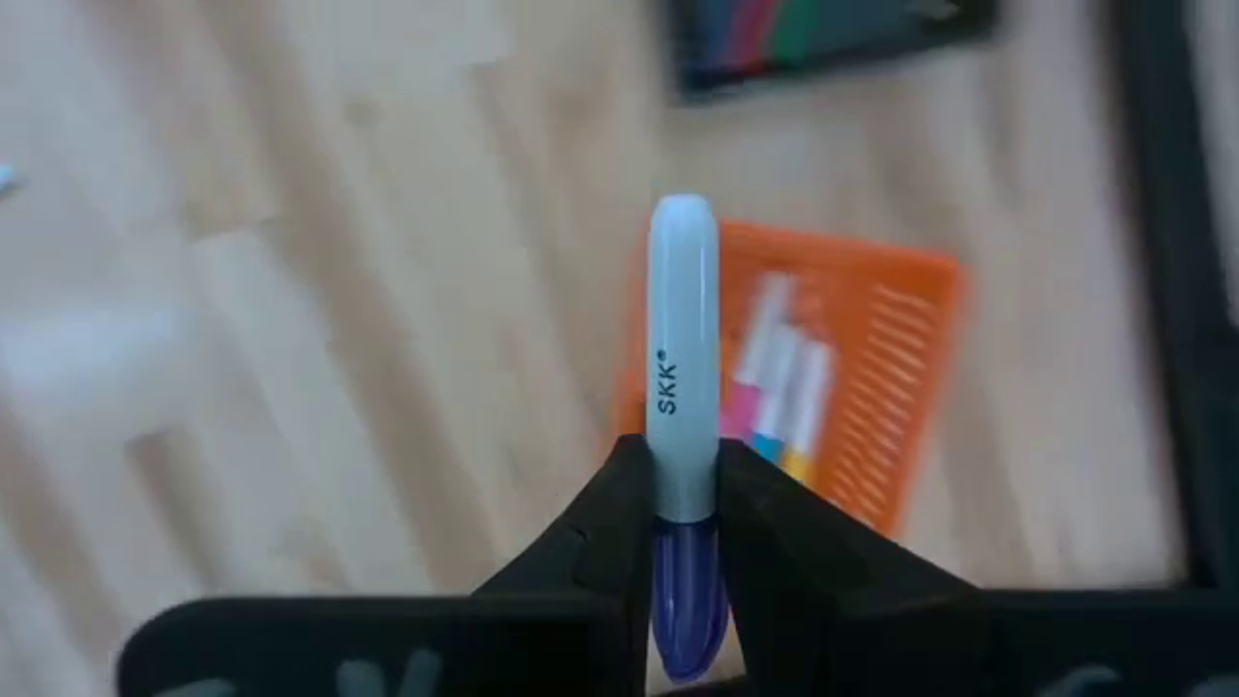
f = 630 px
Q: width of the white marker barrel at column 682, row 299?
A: 0.4 in
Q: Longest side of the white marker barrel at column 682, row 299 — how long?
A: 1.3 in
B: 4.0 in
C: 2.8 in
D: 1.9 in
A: D: 1.9 in
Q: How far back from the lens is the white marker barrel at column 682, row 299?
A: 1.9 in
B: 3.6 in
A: B: 3.6 in
